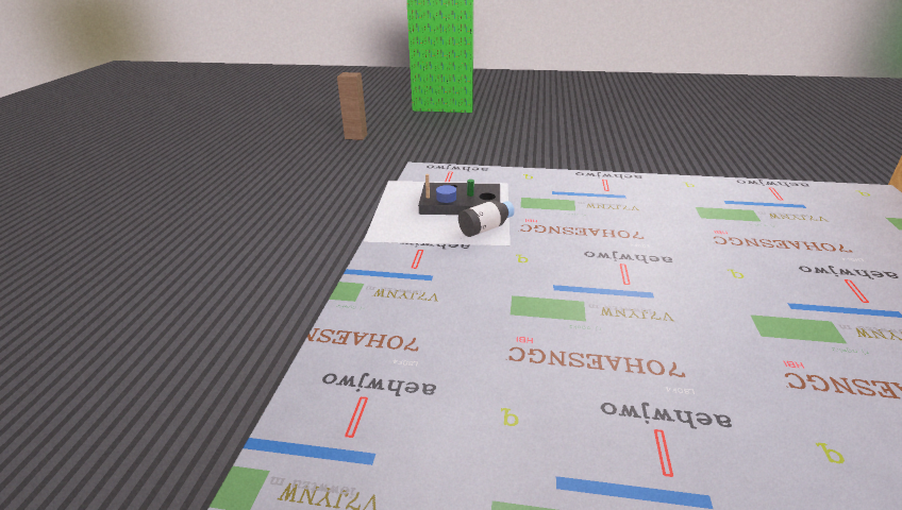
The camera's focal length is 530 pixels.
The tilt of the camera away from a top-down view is 58 degrees.
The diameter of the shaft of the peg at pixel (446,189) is 4 cm.
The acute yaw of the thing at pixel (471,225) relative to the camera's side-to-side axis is 34 degrees.
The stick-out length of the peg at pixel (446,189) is 2 cm.
